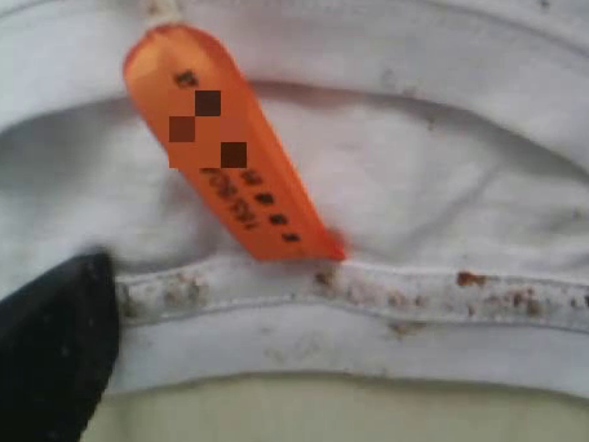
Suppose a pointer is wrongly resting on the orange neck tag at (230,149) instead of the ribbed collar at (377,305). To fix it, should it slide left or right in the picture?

Right

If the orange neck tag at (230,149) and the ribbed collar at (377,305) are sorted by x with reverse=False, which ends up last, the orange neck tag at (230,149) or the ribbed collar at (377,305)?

The ribbed collar

